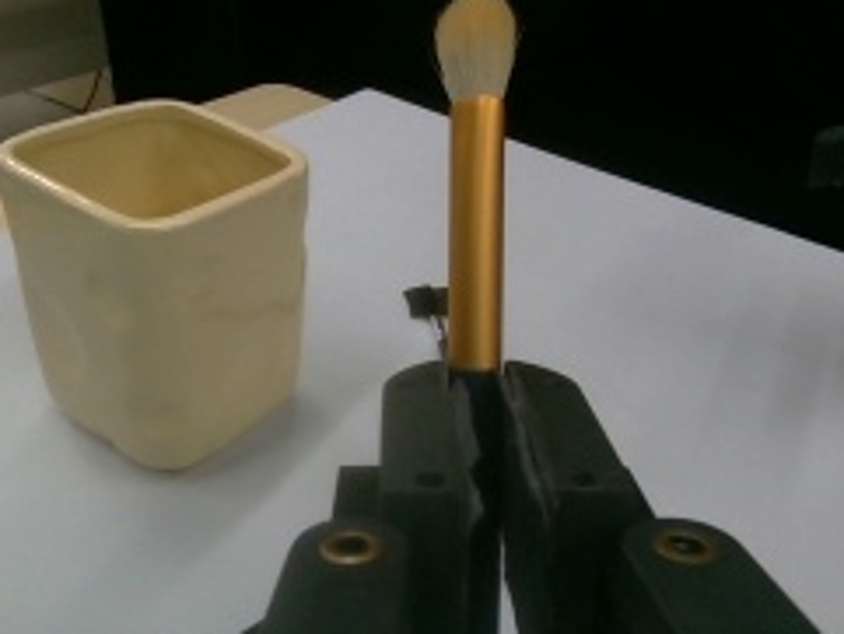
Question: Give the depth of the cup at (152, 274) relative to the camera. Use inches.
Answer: Approx. 8.9 in.

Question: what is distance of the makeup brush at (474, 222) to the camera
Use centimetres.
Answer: Approx. 9.0 cm.

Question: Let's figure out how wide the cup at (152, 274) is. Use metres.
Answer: Approx. 0.098 m.

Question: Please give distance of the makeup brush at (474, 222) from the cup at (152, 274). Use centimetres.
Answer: Approx. 16.1 cm.

